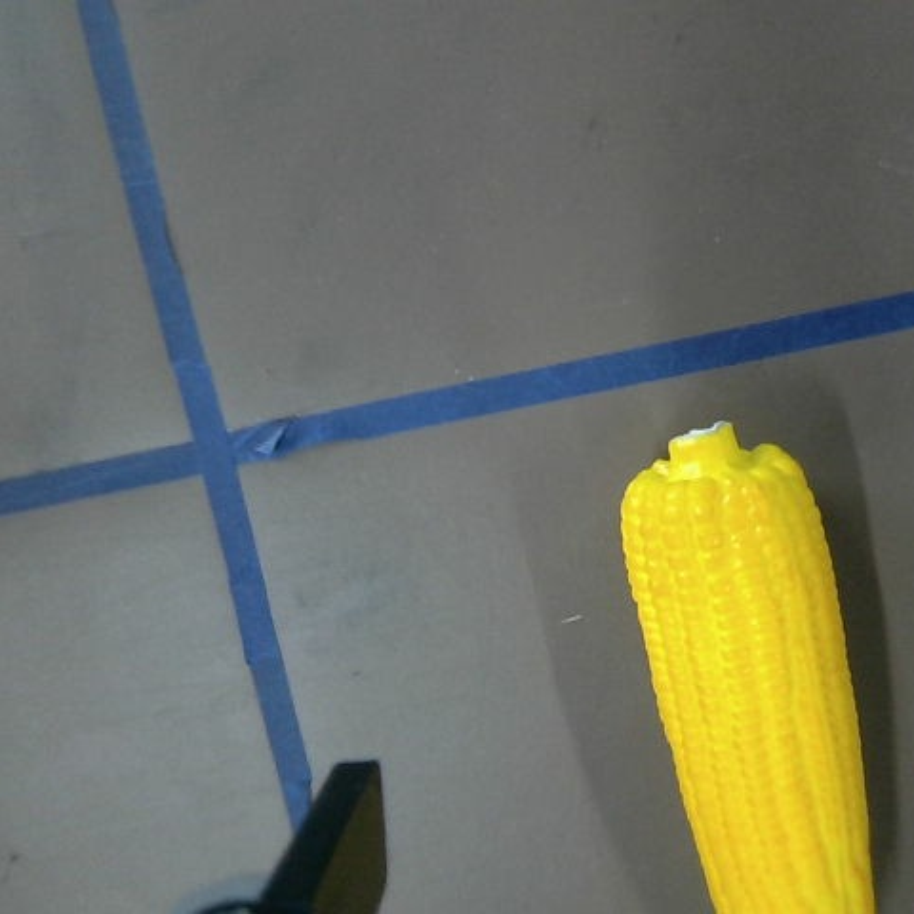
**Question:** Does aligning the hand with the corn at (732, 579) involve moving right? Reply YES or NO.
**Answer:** YES

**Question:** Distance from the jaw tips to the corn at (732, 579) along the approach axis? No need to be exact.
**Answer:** 0.05 m

